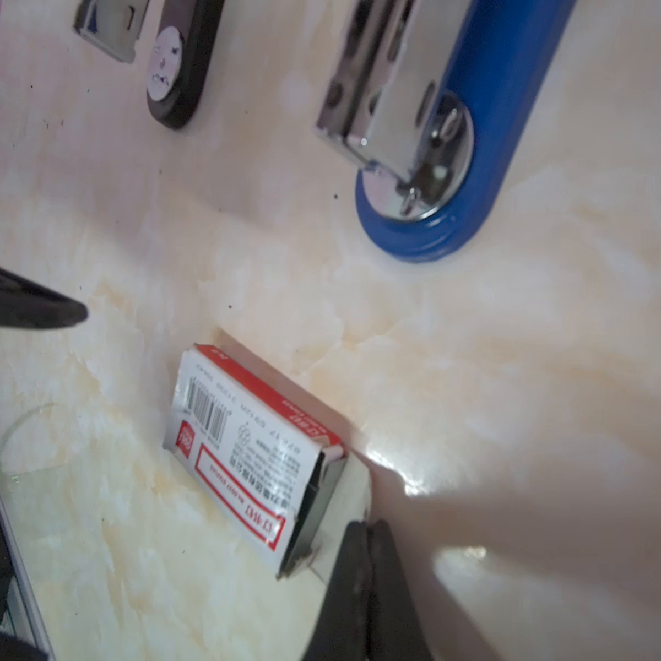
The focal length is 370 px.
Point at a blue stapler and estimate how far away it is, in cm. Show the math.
Location: (443, 65)
Edges: (335, 70), (518, 141)
Apparent size = sqrt((518 - 335)**2 + (141 - 70)**2) = 196 px
True size ~ 4.1 cm
Distance = focal length * true size / apparent size = 370 * 4.1 / 196 = 7.7 cm
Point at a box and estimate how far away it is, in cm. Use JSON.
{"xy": [264, 458], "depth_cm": 10.9}
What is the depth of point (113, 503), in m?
0.189
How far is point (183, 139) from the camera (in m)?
0.165
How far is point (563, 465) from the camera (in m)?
0.075
